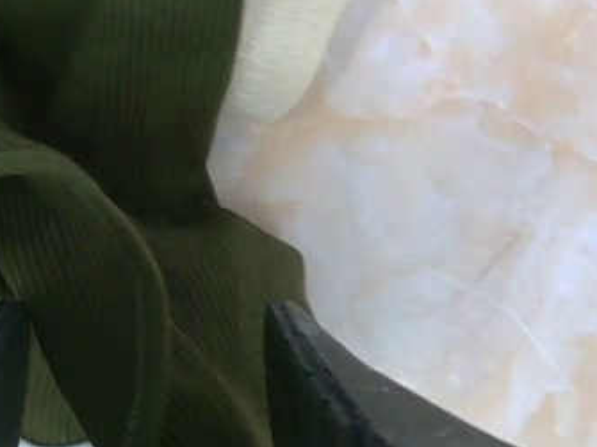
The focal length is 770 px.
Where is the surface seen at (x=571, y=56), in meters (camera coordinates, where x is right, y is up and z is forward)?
(0.070, 0.044, 0.220)

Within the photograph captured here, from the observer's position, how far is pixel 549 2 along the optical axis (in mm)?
218

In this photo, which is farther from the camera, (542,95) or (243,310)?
(542,95)

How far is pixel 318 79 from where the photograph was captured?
206mm

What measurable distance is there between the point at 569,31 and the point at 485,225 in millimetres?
56

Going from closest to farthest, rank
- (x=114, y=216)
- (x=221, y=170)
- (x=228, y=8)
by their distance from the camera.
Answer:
(x=114, y=216) → (x=228, y=8) → (x=221, y=170)

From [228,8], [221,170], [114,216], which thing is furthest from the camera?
[221,170]

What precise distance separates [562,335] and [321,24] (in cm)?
10.8

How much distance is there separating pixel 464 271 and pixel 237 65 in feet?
0.286

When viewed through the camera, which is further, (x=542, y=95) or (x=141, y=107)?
(x=542, y=95)

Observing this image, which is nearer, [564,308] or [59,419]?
[59,419]

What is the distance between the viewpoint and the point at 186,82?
0.510 feet

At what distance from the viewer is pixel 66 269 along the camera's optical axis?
12.5 cm

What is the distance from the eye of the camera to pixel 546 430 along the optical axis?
221mm

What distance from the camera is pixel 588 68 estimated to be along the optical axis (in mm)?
221

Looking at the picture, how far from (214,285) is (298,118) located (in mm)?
60

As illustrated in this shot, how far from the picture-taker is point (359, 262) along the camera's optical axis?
0.688 feet

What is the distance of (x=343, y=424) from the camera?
0.090 metres

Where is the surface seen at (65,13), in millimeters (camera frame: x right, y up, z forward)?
(-46, 42, 146)

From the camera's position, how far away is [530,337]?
8.64 inches

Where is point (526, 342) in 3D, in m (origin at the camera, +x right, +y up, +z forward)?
(0.059, -0.032, 0.219)

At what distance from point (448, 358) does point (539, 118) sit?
0.068m

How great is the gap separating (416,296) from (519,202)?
37 mm
